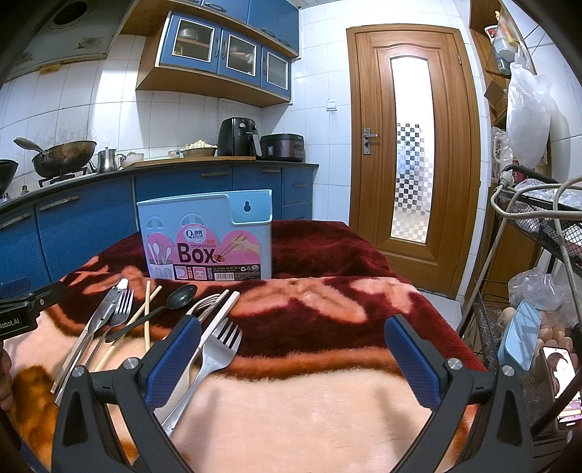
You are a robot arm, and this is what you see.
How far is point <305, 410> from where the picture was taken? Tell me briefly.

I'd estimate 11.0 centimetres.

whats closer to the camera point <389, 172> or point <382, 290>
Tell me briefly.

The nearer one is point <382, 290>.

Between point <228, 284> and point <227, 81>, which is nearer the lens? Tell me briefly.

Point <228, 284> is nearer.

Point <232, 274> is it farther from camera than point <271, 114>? Reply YES or NO.

NO

What is the Euclidean distance between point <227, 81> and point <389, 172>? Tell me briefly.

Just about 114.4 centimetres.

Estimate the distance that separates point <228, 284> and point <271, 114>. Tell me briefly.

Estimated: 176.7 centimetres.

Distance from point <232, 274> to point <382, 290>? Tell me briefly.

Around 18.6 centimetres, point to point.

